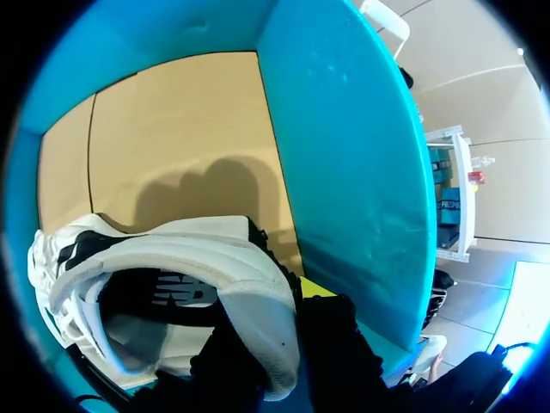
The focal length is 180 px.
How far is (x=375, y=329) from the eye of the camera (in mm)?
94

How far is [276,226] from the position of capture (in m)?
0.174

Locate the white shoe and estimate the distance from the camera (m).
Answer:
[171,258], 0.065 m

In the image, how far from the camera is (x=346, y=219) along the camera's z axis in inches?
4.12

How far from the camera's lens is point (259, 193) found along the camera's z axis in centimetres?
16.7

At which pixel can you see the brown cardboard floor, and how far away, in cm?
[171, 128], 13.2 cm

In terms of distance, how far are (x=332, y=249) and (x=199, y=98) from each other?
0.184m

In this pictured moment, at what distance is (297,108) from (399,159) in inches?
3.50

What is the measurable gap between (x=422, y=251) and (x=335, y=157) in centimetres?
6.9

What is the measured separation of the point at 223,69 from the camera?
0.469ft

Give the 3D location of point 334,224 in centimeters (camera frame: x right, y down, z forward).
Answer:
(3.2, 0.8, 11.7)

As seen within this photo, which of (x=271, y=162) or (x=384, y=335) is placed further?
(x=271, y=162)

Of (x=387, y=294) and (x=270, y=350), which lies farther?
(x=387, y=294)

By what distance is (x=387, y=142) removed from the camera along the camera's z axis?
65mm

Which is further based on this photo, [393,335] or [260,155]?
[260,155]

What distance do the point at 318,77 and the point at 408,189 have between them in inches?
3.30

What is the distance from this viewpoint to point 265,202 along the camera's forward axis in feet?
0.557

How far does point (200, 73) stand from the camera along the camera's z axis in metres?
0.135

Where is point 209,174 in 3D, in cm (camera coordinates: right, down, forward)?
(-7.0, -3.3, 14.9)
